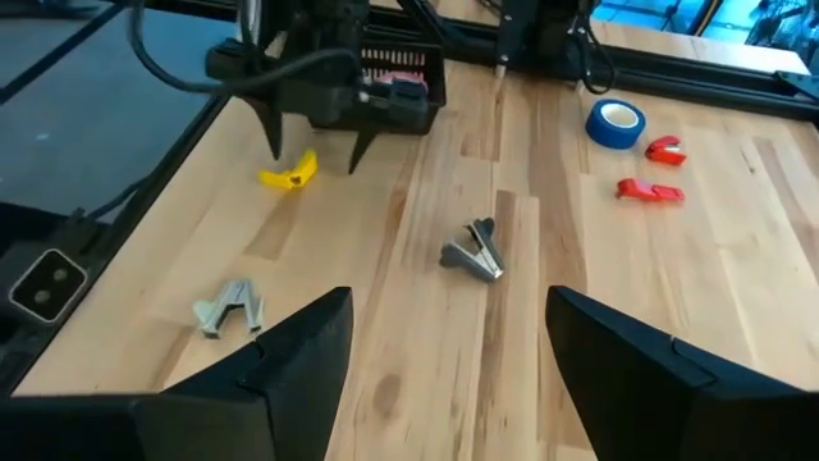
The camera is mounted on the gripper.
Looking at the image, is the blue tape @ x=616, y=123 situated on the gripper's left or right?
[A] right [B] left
[A]
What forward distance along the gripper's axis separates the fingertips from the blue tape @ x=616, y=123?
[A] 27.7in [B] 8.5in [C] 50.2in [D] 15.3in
[D]
